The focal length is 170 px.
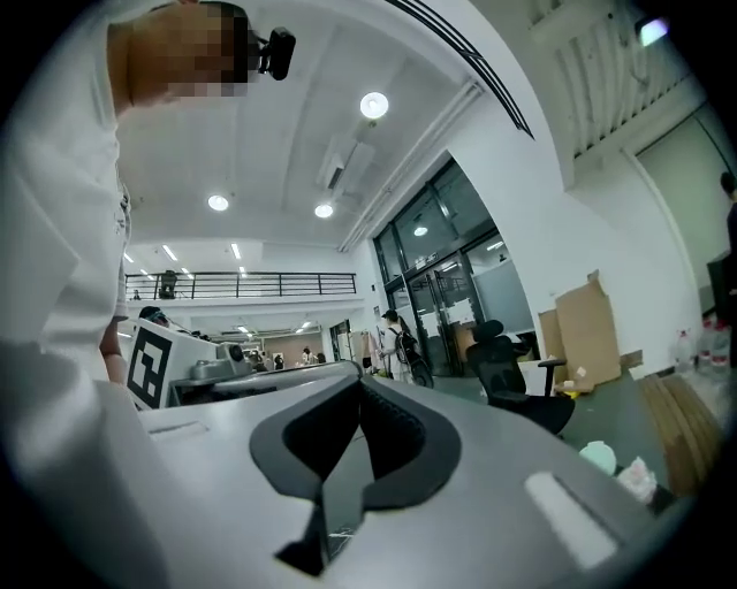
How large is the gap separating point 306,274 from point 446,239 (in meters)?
4.50

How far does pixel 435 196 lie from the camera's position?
3.74 meters

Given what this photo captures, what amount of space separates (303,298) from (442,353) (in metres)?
4.39

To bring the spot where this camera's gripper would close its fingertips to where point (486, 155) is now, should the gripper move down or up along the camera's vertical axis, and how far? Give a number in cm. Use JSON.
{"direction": "up", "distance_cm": 247.5}

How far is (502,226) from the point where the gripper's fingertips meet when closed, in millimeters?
3276

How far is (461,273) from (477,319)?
0.99m

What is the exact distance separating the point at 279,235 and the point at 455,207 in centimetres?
557.5

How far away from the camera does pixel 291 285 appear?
5688mm

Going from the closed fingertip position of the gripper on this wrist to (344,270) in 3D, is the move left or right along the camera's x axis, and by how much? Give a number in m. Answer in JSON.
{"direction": "left", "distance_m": 0.797}

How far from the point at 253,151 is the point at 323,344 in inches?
268.12

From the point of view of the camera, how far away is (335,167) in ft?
11.08

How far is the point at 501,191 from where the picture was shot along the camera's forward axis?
2.18 metres

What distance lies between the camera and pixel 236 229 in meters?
4.96

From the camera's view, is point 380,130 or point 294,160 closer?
point 380,130

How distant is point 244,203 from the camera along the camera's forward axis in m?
4.68

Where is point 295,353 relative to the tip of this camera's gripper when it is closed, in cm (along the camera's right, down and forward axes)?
(-277.1, 236.7, 631.9)

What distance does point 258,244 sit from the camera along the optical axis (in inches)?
219.19

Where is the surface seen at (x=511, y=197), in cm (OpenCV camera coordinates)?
(228.3, -149.3, 206.0)

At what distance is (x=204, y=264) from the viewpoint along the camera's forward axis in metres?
4.91

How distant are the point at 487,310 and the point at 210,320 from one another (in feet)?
25.50

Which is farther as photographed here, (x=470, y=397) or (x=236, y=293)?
(x=236, y=293)

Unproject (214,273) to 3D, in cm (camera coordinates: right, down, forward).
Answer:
(-506.0, -64.9, 477.7)

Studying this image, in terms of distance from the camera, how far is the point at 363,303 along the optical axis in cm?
637.6

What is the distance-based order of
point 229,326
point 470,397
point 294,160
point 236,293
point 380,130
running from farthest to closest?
point 229,326, point 236,293, point 294,160, point 380,130, point 470,397

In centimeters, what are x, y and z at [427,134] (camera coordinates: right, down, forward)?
(128.6, -329.6, 277.4)

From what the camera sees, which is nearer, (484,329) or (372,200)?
(484,329)

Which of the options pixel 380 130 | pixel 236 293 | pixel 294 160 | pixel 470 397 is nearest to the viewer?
pixel 470 397
